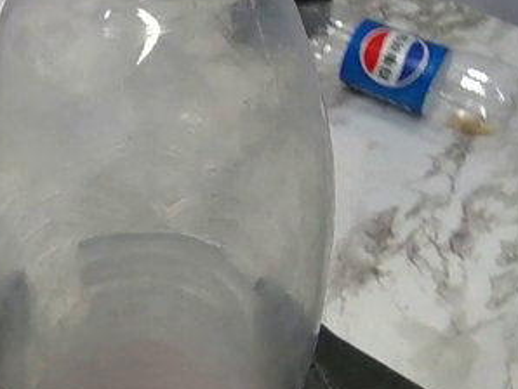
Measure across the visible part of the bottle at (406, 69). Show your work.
Actual span ≈ 5.8 cm
Opposite edges: (394, 105), (419, 36)
Apparent span = √((419 - 394)² + (105 - 36)²) = 73 px
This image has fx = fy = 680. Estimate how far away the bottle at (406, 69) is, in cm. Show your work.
Distance = focal length · actual span / apparent span = 680 · 5.8 / 73 = 54.0 cm
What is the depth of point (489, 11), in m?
0.73
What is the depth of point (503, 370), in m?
0.42
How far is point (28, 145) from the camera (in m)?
0.07
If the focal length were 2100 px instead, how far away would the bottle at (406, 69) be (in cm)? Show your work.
Distance = focal length · actual span / apparent span = 2100 · 5.8 / 73 = 166.8 cm
